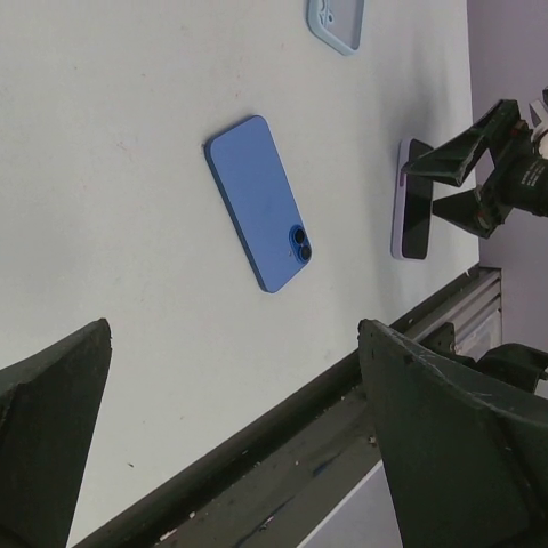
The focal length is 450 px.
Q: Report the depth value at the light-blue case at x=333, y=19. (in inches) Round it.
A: 17 inches from the camera.
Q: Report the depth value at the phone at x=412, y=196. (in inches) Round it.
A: 22 inches from the camera.
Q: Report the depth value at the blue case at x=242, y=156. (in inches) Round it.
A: 15 inches from the camera.
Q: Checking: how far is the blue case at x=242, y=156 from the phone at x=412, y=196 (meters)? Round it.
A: It's about 0.28 meters.
